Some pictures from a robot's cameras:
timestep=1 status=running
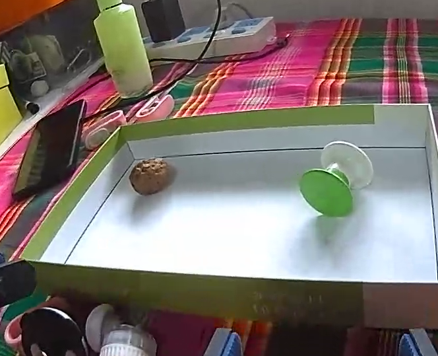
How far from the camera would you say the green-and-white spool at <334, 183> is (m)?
0.214m
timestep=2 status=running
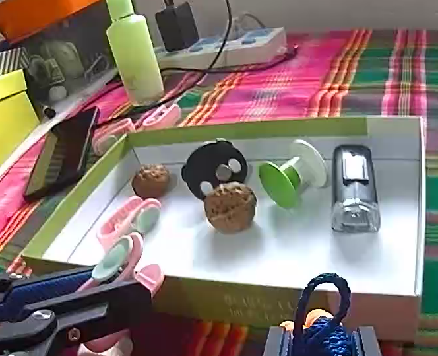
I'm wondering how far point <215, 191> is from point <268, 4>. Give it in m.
0.513m
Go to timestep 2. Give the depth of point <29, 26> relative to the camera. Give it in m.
0.618m
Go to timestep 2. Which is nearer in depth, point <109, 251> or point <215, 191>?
point <109, 251>
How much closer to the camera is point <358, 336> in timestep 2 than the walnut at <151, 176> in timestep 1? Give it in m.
0.184m
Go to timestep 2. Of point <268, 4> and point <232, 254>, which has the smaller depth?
point <232, 254>
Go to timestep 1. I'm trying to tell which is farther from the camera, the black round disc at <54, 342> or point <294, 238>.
point <294, 238>
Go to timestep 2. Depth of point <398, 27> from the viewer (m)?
0.570m
